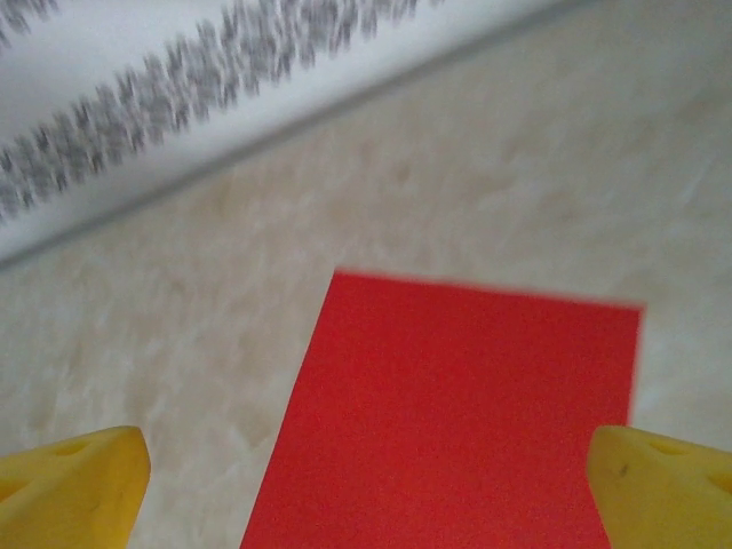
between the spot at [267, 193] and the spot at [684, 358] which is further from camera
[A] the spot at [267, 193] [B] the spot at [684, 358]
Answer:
A
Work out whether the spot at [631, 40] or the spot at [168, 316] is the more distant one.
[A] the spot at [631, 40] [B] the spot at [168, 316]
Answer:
B
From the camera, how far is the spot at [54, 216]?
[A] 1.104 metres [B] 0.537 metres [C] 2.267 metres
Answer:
B
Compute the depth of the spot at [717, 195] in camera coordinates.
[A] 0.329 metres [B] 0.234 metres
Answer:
B
